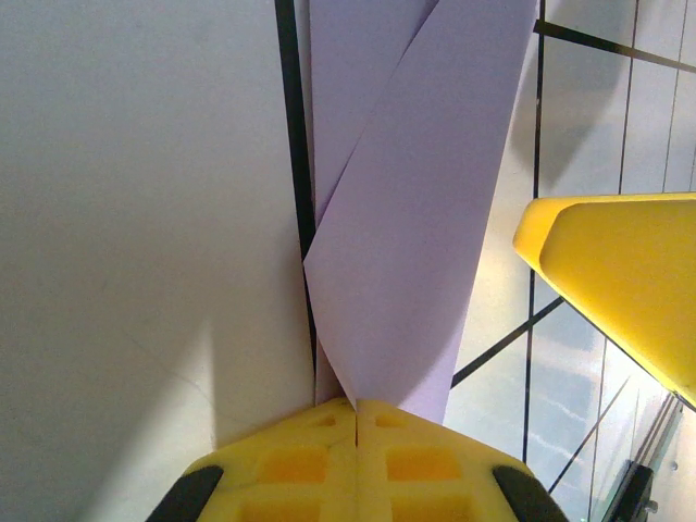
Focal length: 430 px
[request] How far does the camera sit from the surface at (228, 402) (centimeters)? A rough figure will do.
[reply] Around 7cm
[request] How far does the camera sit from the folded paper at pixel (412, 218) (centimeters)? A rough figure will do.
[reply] Around 10cm
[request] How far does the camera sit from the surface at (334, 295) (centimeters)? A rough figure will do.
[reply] Around 9cm
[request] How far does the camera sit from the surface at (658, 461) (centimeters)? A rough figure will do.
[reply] Around 45cm
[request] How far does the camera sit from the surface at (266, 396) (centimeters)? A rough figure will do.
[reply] Around 8cm
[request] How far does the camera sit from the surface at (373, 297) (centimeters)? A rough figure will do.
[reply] Around 9cm
